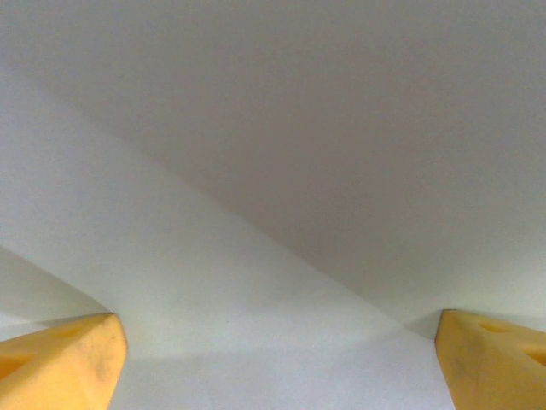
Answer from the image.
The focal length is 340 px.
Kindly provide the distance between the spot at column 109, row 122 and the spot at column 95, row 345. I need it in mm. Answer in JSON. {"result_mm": 54}
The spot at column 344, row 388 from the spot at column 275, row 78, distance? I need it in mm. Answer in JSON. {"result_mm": 91}
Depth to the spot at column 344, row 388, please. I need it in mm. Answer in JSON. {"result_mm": 102}
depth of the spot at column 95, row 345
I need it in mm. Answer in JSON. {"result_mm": 81}
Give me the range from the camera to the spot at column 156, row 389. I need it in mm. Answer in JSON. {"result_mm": 102}
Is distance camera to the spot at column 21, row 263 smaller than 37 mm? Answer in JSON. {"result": false}
